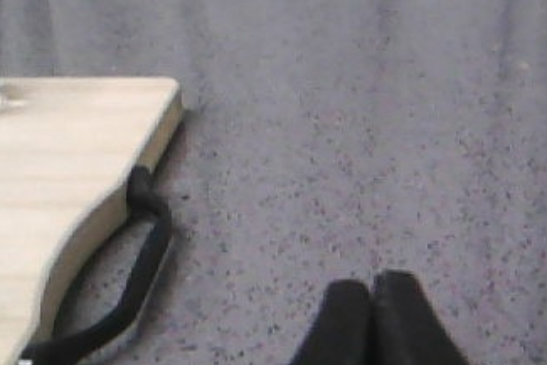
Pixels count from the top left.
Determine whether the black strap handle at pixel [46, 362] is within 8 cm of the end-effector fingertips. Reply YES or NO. NO
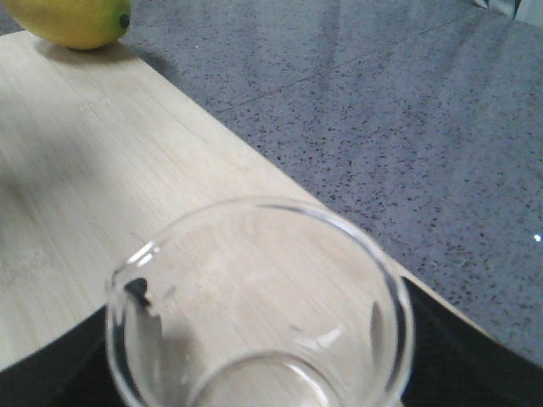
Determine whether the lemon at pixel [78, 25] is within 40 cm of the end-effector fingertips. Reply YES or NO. YES
